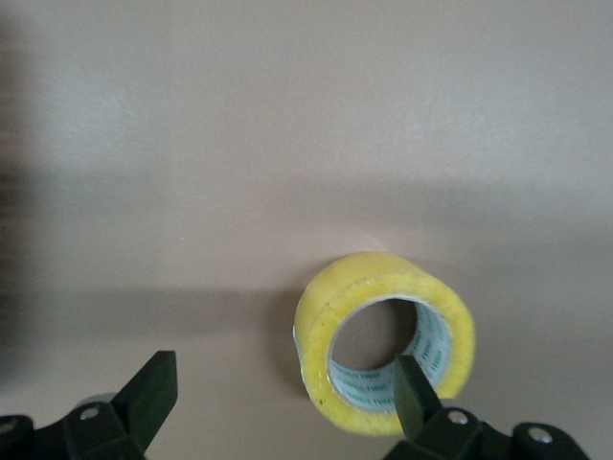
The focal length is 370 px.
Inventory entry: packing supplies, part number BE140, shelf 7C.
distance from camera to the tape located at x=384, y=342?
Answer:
27.2cm
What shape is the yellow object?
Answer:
A round ring
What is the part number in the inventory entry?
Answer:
BE140
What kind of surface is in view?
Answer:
A plain, smooth greyish-beige surface
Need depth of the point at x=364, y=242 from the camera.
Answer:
25.7cm
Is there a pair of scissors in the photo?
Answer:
No, there are no scissors in view.
